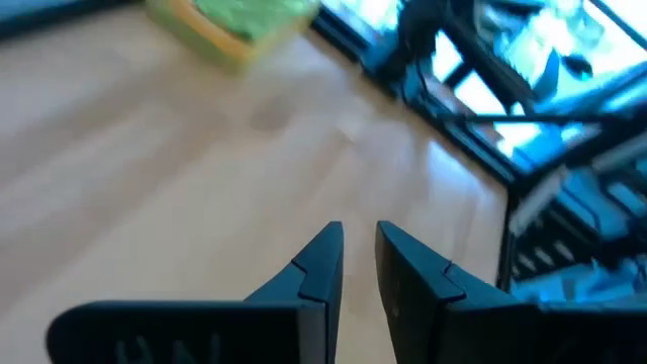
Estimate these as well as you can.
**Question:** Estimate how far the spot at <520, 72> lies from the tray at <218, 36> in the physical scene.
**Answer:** Roughly 773mm

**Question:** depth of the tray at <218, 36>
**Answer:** Roughly 457mm

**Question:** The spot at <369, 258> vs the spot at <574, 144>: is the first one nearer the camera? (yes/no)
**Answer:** Yes

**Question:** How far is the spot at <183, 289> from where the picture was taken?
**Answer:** Roughly 330mm

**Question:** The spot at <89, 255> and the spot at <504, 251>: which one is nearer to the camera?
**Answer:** The spot at <89, 255>

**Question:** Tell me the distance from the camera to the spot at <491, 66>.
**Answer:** Roughly 844mm

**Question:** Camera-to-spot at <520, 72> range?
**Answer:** Roughly 852mm

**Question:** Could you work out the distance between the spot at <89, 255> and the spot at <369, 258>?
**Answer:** Roughly 320mm

